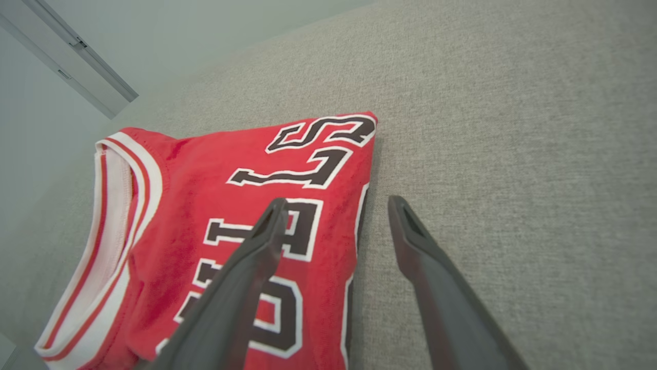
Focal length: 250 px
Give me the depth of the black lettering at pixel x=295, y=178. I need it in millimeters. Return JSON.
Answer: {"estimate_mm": 130}
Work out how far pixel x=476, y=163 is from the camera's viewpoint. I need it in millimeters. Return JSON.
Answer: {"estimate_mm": 128}
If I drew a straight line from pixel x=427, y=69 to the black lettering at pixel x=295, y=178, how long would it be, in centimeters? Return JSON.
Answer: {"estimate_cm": 13.0}
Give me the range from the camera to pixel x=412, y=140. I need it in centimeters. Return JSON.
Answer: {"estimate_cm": 15.0}
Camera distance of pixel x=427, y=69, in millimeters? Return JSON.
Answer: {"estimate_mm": 182}
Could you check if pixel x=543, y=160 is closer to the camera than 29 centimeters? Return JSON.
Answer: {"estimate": true}
